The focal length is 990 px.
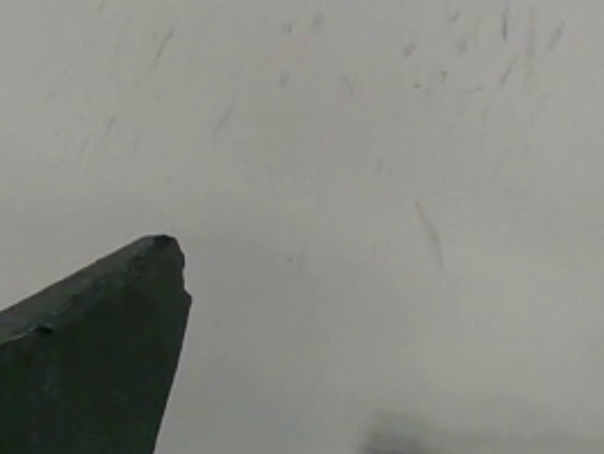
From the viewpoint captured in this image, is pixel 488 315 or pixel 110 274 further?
pixel 488 315

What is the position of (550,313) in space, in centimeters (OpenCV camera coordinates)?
(8.7, 3.1, 34.1)

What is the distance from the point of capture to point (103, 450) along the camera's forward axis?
125 mm

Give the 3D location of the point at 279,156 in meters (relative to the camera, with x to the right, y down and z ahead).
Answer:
(-0.007, -0.026, 0.363)

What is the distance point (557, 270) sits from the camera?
345 millimetres

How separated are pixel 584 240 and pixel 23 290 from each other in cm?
19.3

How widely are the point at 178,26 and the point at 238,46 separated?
0.077 feet

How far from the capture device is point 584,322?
33.9cm

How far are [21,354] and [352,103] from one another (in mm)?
271

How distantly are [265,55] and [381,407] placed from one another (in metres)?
0.134

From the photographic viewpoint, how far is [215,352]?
13.68 inches

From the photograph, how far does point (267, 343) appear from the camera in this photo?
13.64 inches

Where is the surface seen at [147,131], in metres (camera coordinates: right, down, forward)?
(-0.053, -0.035, 0.369)

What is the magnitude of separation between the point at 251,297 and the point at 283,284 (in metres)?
0.012

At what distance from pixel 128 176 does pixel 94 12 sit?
2.60 inches

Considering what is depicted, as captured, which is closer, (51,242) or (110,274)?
(110,274)

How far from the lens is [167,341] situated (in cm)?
14.7

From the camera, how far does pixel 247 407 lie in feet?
1.122

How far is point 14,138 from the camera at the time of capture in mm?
371

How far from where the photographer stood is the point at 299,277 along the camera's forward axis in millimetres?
351
